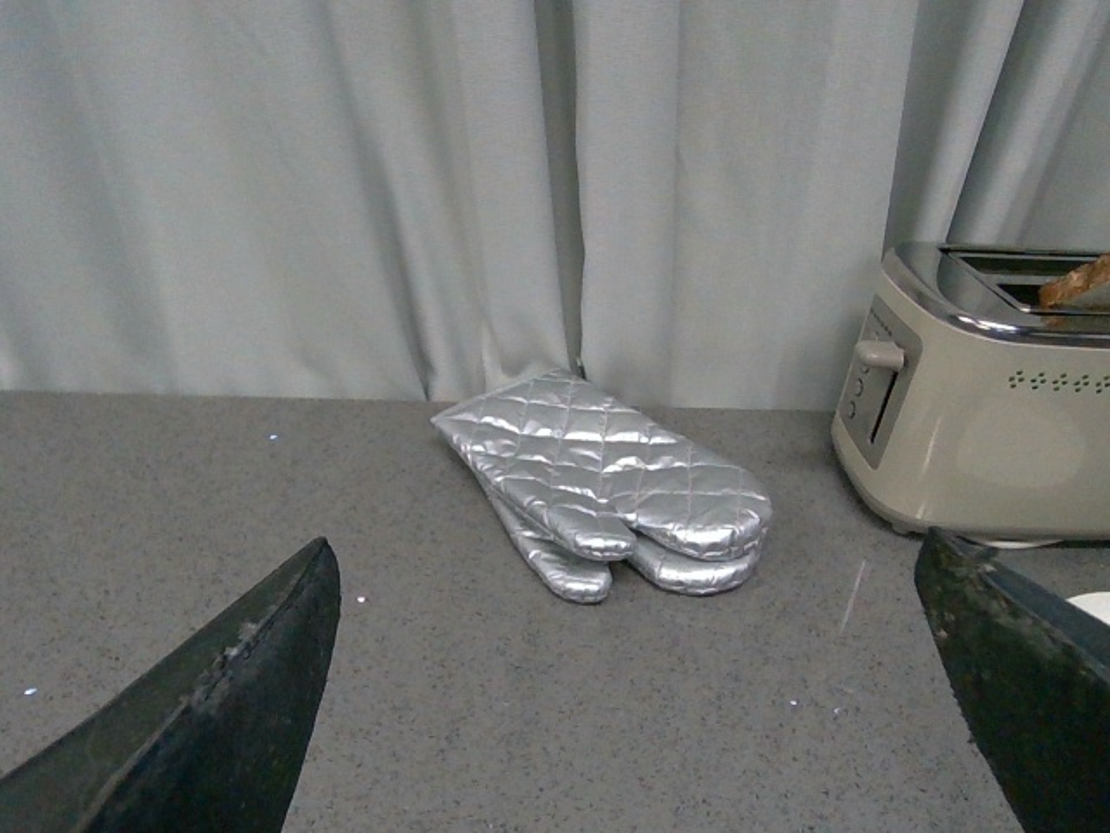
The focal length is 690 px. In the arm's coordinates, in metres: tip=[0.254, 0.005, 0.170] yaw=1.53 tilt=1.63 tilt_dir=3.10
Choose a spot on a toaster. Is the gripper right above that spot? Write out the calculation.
Toaster: pixel (973, 415)
Spot straight below the gripper: below the image
Offset right in the image ~ 0.275 m
Offset up in the image ~ 0.331 m
Image right, in the arm's axes = (cos(yaw), sin(yaw)) = (cos(1.53), sin(1.53)) = (0.041, 0.999)
Image up, in the arm's axes = (-sin(yaw), cos(yaw)) = (-0.999, 0.041)
Move = offset right * image right + offset up * image up = 0.275 * (0.041, 0.999) + 0.331 * (-0.999, 0.041) = (-0.319, 0.288) m
Target = tip + move = (0.254, 0.005) + (-0.319, 0.288) = (-0.065, 0.293) m
Distance to move = sqrt((-0.319)**2 + 0.288**2) = 0.430 m
Lined up (within 0.02 m)? 0.430 >= 0.02, so no
